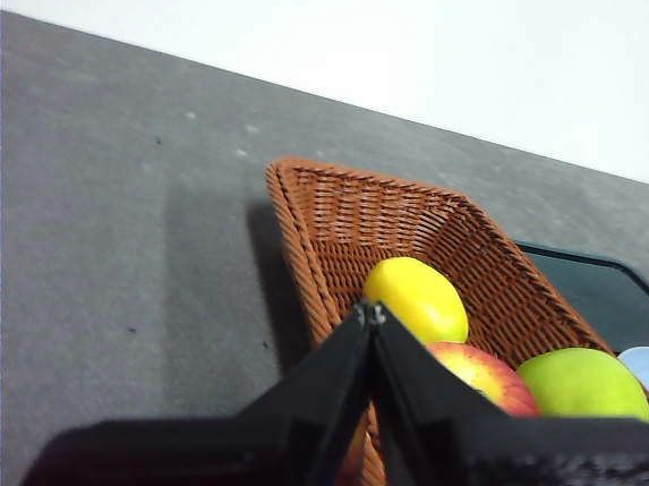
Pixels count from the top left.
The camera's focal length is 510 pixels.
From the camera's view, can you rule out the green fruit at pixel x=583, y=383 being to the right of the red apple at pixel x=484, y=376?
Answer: No
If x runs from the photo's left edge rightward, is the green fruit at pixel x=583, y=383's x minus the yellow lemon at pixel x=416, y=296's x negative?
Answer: No
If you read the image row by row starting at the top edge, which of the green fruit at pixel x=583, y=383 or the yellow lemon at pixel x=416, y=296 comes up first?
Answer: The yellow lemon
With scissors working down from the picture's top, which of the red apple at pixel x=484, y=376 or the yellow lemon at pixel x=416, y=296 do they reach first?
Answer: The yellow lemon
